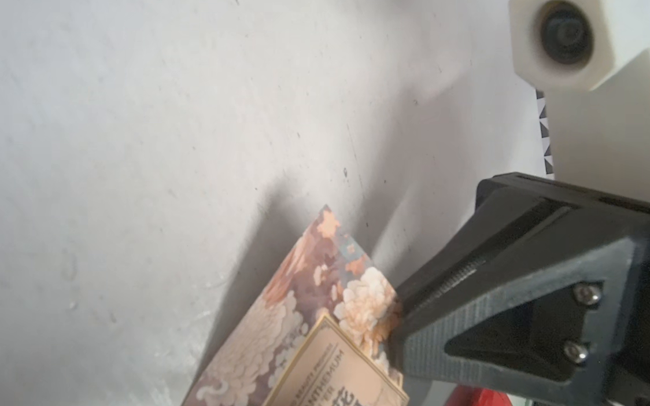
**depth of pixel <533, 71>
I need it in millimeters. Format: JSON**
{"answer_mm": 132}

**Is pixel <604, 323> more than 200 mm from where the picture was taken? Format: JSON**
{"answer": false}

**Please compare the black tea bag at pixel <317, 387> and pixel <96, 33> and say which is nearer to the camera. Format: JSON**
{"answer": "pixel <96, 33>"}

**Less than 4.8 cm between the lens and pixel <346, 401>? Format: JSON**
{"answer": false}

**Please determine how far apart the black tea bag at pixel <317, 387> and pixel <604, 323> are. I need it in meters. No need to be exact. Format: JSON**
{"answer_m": 0.09}

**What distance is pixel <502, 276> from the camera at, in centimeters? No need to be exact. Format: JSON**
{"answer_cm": 12}

